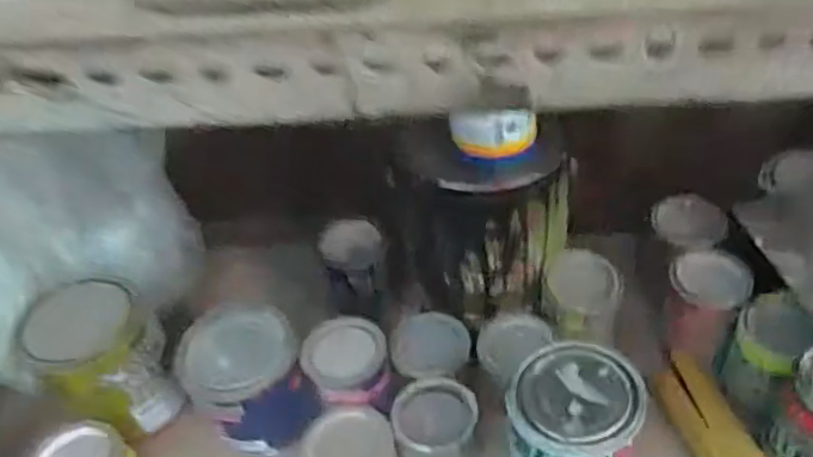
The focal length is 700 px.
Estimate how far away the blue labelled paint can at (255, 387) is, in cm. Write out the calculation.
Edge pixels: (209, 309), (286, 447)
Real span ≈ 14.6 cm
Apparent span = √((286 − 209)² + (447 − 309)²) = 158 px
Depth = focal length × real span ÷ apparent span = 700 × 14.6 ÷ 158 = 64.7 cm
